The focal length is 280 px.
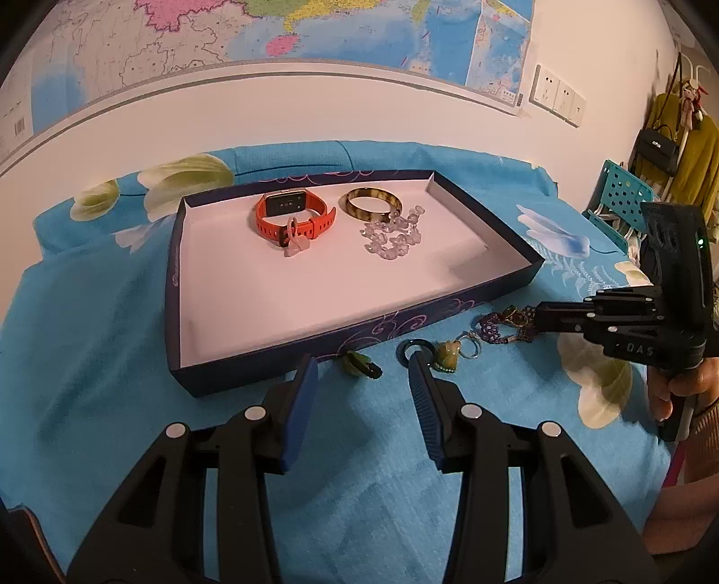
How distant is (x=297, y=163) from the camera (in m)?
0.307

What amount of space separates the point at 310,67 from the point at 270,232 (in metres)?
0.218

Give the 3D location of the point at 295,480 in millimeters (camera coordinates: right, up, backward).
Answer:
(-32, -91, -107)

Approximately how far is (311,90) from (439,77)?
7.46 inches

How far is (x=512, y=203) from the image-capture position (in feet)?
1.228

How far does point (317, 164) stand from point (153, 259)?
220 mm

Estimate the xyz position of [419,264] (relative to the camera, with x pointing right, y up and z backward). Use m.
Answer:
(0.049, 0.021, -0.231)

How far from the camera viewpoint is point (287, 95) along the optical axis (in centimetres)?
26.1

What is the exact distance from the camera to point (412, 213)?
0.289 metres

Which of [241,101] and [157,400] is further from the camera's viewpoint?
[241,101]

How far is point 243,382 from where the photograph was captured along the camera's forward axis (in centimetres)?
13.5

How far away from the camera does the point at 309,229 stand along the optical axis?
0.222 metres

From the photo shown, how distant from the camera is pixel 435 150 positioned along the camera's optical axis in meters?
0.378

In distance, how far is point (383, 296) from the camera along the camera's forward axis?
0.653 feet

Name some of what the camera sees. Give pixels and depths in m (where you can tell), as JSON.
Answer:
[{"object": "yellow charm", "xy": [446, 354], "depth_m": 0.159}, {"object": "dark blue tray", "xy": [359, 332], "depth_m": 0.148}, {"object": "teal crate", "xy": [624, 192]}, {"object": "orange watch", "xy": [295, 218]}, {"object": "brown bangle", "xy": [370, 205]}, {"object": "clear bead bracelet", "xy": [393, 236]}]

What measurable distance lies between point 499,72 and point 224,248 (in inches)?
19.33

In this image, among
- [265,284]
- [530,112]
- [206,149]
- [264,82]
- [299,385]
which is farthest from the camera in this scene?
[530,112]

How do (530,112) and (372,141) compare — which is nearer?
(372,141)
